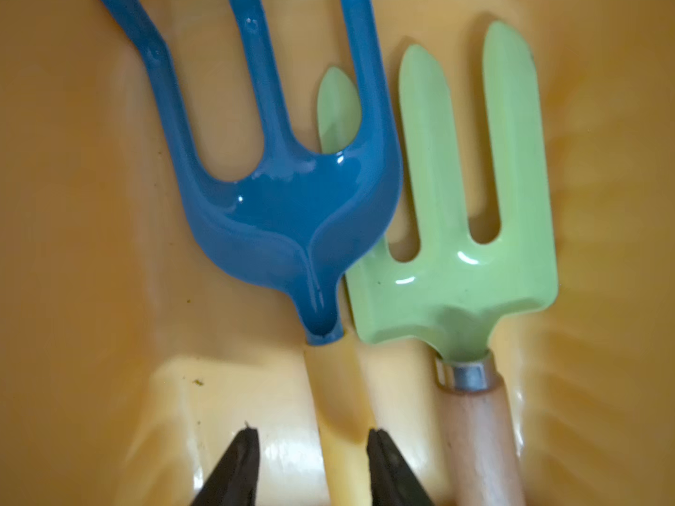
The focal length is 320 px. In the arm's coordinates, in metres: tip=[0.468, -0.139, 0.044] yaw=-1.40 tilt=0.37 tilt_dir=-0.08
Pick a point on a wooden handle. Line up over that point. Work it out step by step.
Wooden handle: at (475, 415)
Spot straight below the gripper: (312, 426)
Gap right in the picture ~ 0.054 m
Gap up in the picture ~ 0.003 m
Picture right, in the arm's axes = (cos(yaw), sin(yaw)) = (cos(-1.40), sin(-1.40)) = (0.170, -0.985)
Picture up, in the arm's axes = (-sin(yaw), cos(yaw)) = (0.985, 0.170)
Move = gap right * picture right + gap up * picture up = 0.054 * (0.170, -0.985) + 0.003 * (0.985, 0.170) = (0.012, -0.053) m
Goal = tip + move = (0.468, -0.139) + (0.012, -0.053) = (0.480, -0.192) m
Length of the move = sqrt(0.012**2 + (-0.053)**2) = 0.054 m
Already lined up (within 0.02 m)? 0.054 >= 0.02, so no
